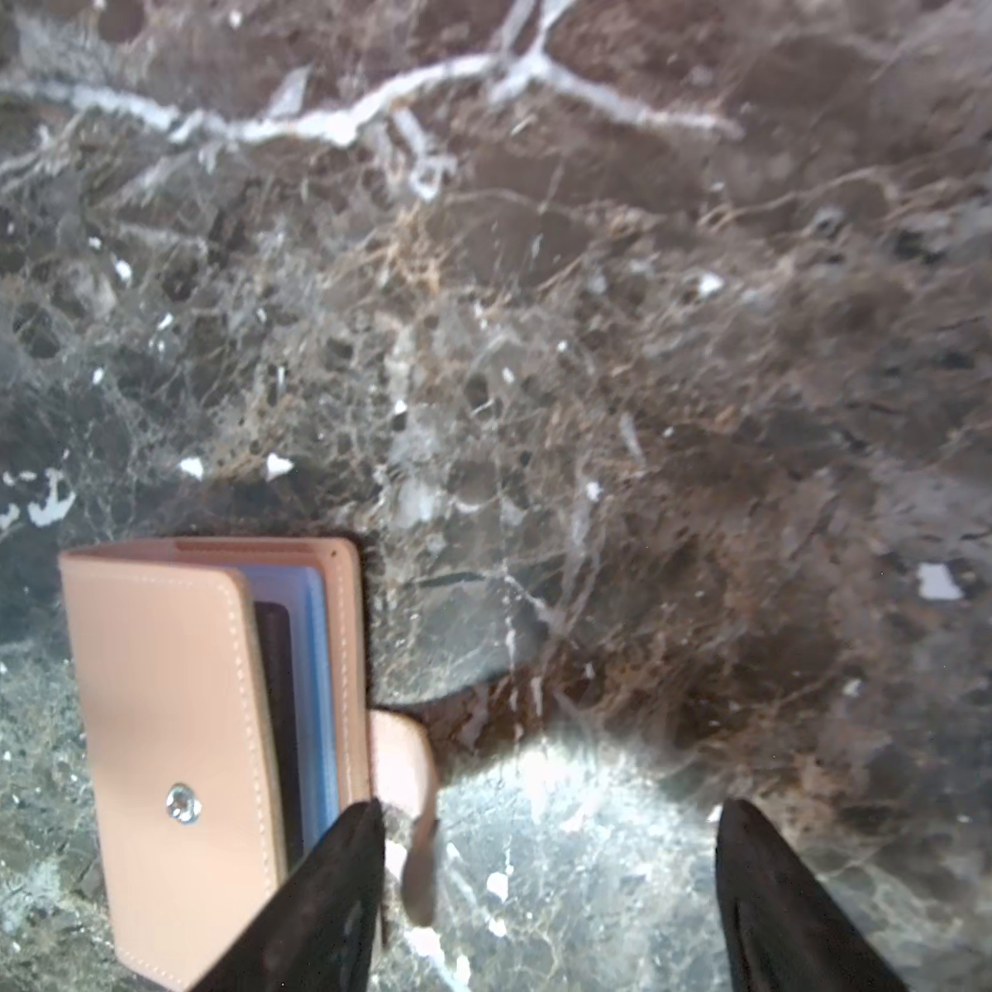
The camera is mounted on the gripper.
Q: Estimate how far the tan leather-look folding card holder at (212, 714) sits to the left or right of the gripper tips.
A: 2.9 inches to the left
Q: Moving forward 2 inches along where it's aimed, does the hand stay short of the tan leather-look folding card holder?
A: No
